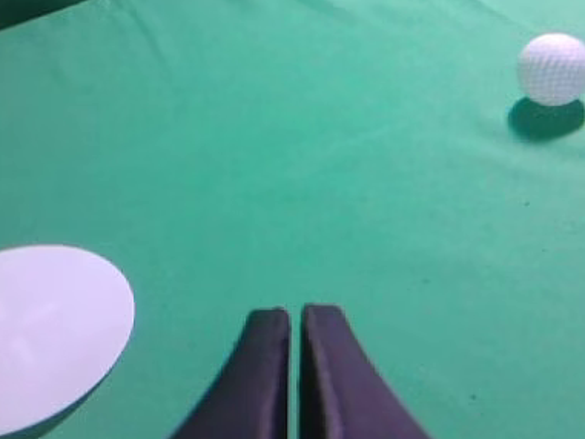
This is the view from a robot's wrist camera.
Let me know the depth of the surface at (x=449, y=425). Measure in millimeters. 290 mm
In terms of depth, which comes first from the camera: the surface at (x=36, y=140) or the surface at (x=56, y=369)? the surface at (x=56, y=369)
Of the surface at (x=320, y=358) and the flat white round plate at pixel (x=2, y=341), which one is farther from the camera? the flat white round plate at pixel (x=2, y=341)
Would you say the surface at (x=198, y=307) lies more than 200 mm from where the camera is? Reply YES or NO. YES
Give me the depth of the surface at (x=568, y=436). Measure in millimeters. 278 mm
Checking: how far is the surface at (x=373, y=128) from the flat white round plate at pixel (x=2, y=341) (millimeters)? 232 mm
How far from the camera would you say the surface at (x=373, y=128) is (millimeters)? 445 mm
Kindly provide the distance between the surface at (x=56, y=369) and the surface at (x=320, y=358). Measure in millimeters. 270 mm
